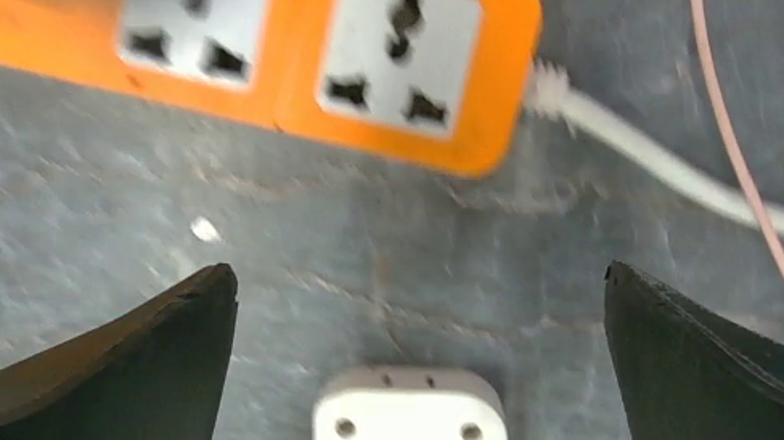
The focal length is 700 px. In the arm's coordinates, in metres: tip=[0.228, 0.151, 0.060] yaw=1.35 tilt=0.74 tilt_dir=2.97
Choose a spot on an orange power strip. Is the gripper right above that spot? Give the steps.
Orange power strip: at (312, 29)
Spot straight below the gripper: (430, 231)
Gap right in the picture ≈ -0.026 m
Gap up in the picture ≈ 0.056 m
Picture right, in the arm's axes = (cos(yaw), sin(yaw)) = (cos(1.35), sin(1.35)) = (0.219, 0.976)
Picture up, in the arm's axes = (-sin(yaw), cos(yaw)) = (-0.976, 0.219)
Move = gap right × picture right + gap up × picture up = -0.026 × (0.219, 0.976) + 0.056 × (-0.976, 0.219) = (-0.060, -0.013) m
Goal = tip + move = (0.228, 0.151) + (-0.060, -0.013) = (0.168, 0.138) m
Length of the move = √((-0.060)² + (-0.013)²) = 0.061 m
Lined up (within 0.02 m)? 0.061 ≥ 0.02, so no
